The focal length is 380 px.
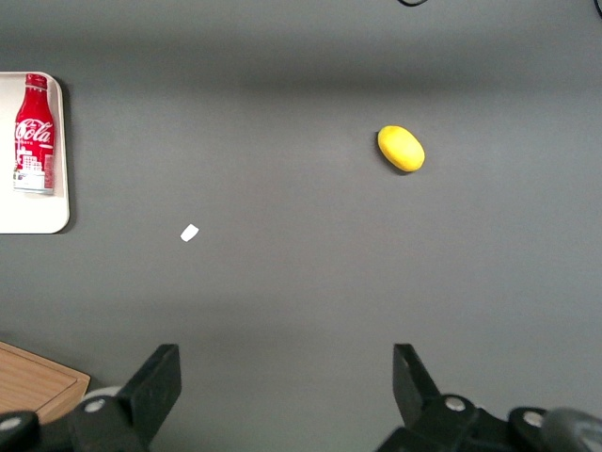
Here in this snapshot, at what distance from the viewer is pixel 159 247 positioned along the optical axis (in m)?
0.59

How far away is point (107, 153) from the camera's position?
574 millimetres

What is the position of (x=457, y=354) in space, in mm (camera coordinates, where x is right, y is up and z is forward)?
(251, -218, 624)

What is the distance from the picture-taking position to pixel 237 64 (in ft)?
1.83

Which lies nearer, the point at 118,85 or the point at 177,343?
the point at 118,85

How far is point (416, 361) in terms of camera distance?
128mm

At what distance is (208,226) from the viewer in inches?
23.08

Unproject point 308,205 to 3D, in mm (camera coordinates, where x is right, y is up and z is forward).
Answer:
(2, 27, 584)

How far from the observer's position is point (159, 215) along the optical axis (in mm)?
584

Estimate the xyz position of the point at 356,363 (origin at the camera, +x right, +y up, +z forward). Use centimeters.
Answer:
(8.2, -23.2, 62.2)

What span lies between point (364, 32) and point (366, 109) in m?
0.11

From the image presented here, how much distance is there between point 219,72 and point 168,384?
0.52 m

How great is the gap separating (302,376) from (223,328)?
15.4 centimetres

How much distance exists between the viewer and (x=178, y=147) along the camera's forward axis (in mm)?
572

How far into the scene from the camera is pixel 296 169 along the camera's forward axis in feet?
1.90

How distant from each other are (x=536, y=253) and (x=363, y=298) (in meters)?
0.28

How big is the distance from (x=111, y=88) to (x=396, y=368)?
592 millimetres

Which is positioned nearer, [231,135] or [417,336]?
[231,135]

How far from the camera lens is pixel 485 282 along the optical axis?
1.986 feet

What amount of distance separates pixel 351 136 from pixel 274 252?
218mm
